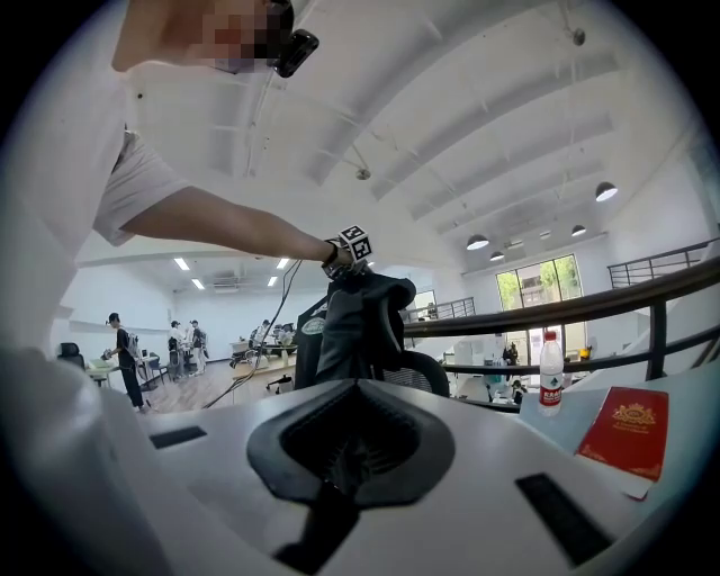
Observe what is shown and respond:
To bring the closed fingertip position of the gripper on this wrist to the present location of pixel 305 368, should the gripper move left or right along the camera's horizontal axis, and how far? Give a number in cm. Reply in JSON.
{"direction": "left", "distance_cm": 13.7}

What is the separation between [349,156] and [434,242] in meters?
3.97

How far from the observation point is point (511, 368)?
1.668 feet

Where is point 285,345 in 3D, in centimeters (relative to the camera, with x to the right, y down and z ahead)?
(-73.3, 52.1, 157.1)

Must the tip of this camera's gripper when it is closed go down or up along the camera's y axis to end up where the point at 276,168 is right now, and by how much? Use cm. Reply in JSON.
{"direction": "up", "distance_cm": 208.3}

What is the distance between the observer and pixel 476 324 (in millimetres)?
579

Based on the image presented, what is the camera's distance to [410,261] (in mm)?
4286

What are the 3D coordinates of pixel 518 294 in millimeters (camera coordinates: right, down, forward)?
(6134, 25, 5151)

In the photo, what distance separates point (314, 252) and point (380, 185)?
3766mm

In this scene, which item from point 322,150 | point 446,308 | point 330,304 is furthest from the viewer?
point 446,308

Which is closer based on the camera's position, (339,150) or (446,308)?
(339,150)

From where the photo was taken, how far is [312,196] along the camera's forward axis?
273.6cm

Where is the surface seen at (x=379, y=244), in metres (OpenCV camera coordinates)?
(0.454, -1.078, 3.652)

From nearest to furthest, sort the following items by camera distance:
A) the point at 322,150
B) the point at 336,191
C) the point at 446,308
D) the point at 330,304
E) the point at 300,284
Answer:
the point at 330,304
the point at 322,150
the point at 336,191
the point at 446,308
the point at 300,284

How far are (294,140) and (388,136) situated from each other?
1.42m

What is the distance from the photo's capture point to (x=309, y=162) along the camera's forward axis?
92.51 inches

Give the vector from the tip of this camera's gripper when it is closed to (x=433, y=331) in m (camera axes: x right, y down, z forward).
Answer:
(0.352, 0.122, 0.633)

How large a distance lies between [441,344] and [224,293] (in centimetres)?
743.0

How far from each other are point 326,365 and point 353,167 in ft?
11.12

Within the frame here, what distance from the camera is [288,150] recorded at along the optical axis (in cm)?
198.5

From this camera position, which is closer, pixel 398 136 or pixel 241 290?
pixel 398 136

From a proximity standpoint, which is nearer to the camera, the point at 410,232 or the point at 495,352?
the point at 410,232

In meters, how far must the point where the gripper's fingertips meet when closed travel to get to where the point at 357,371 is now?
0.26

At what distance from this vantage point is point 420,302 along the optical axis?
229.35 inches

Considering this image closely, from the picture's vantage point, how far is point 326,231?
286.6cm

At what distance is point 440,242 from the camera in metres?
5.53

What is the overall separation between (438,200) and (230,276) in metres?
7.24
